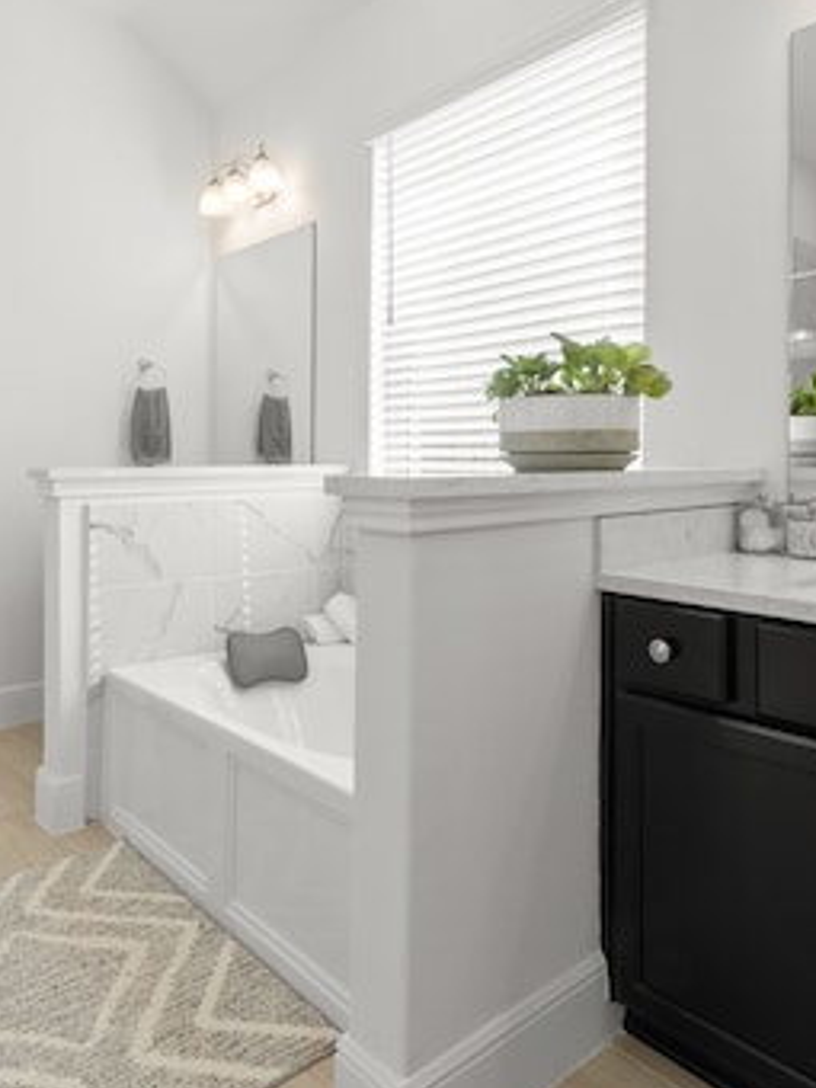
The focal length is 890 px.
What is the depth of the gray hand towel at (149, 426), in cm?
368.0
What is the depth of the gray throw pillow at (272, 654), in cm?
262.7
